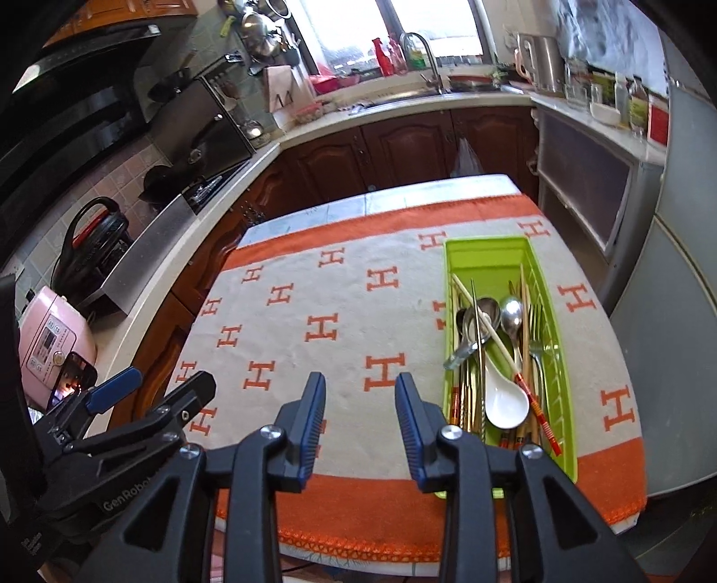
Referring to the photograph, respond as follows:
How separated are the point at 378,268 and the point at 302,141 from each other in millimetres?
885

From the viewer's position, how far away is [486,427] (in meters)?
0.221

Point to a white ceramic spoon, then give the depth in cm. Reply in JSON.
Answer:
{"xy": [504, 399], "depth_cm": 22.4}

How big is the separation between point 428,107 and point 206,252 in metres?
0.924

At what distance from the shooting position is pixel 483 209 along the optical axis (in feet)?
1.422

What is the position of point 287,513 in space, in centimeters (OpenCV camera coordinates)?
(-7.6, 21.3, 22.0)

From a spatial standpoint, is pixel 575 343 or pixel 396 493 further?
pixel 575 343

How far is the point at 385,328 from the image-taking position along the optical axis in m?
0.338

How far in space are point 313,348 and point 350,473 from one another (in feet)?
0.555

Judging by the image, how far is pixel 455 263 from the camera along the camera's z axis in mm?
355

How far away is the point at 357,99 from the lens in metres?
1.204

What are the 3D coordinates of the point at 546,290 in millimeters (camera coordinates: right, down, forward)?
(200, -19, 245)

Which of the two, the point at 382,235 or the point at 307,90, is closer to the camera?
the point at 382,235

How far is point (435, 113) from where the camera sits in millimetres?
830

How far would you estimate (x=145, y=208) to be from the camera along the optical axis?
85.6 cm

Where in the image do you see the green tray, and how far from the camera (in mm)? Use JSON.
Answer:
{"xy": [489, 255], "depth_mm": 334}

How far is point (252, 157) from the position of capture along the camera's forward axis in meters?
0.930

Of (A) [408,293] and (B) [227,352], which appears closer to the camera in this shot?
(A) [408,293]

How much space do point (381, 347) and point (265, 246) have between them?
387mm
